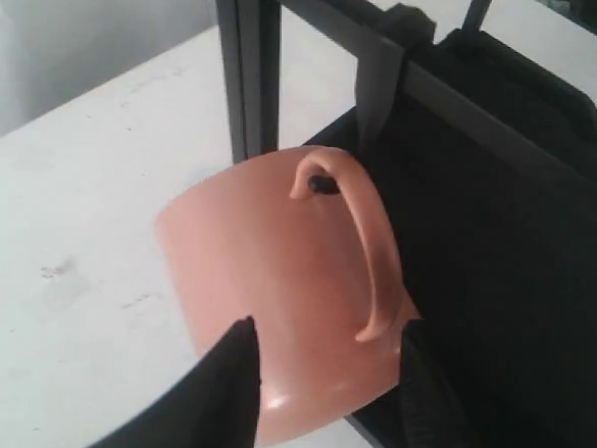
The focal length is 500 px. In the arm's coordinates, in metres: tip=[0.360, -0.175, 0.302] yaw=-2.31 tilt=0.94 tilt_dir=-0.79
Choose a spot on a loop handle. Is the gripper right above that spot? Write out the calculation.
Loop handle: pixel (372, 245)
Going straight down, the gripper lands at: (318, 406)
Gap right in the picture ≈ 0.012 m
Gap up in the picture ≈ 0.034 m
Picture right, in the arm's axes = (cos(yaw), sin(yaw)) = (cos(-2.31), sin(-2.31)) = (-0.674, -0.739)
Picture up, in the arm's axes = (-sin(yaw), cos(yaw)) = (0.739, -0.674)
Move = gap right × picture right + gap up × picture up = 0.012 × (-0.674, -0.739) + 0.034 × (0.739, -0.674) = (0.017, -0.032) m
New position = tip + move = (0.360, -0.175) + (0.017, -0.032) = (0.377, -0.207) m
Length of the move = √(0.017² + (-0.032)²) = 0.036 m
Lined up (within 0.02 m)? 0.036 ≥ 0.02, so no
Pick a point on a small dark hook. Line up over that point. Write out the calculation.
Small dark hook: pixel (325, 185)
Going straight down, the gripper lands at: (318, 406)
Gap right in the picture ≈ -0.001 m
Gap up in the picture ≈ 0.060 m
Picture right, in the arm's axes = (cos(yaw), sin(yaw)) = (cos(-2.31), sin(-2.31)) = (-0.674, -0.739)
Picture up, in the arm's axes = (-sin(yaw), cos(yaw)) = (0.739, -0.674)
Move = gap right × picture right + gap up × picture up = -0.001 × (-0.674, -0.739) + 0.060 × (0.739, -0.674) = (0.045, -0.040) m
New position = tip + move = (0.360, -0.175) + (0.045, -0.040) = (0.405, -0.215) m
Length of the move = √(0.045² + (-0.040)²) = 0.060 m
Lined up before the move (within 0.02 m)? 0.060 ≥ 0.02, so no
